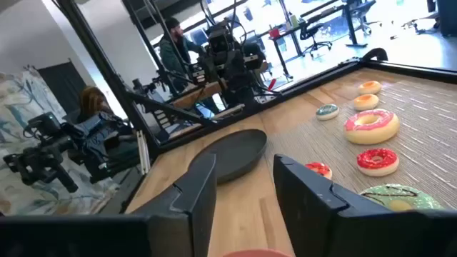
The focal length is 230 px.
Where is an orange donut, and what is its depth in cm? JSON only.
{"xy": [370, 88], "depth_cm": 54.0}
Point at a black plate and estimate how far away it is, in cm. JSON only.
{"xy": [238, 149], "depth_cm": 55.4}
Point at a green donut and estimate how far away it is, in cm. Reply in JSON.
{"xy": [400, 197], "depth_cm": 24.4}
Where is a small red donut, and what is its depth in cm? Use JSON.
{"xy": [321, 166], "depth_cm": 35.8}
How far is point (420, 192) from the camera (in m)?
0.24
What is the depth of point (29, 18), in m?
2.92
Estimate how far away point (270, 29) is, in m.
3.99
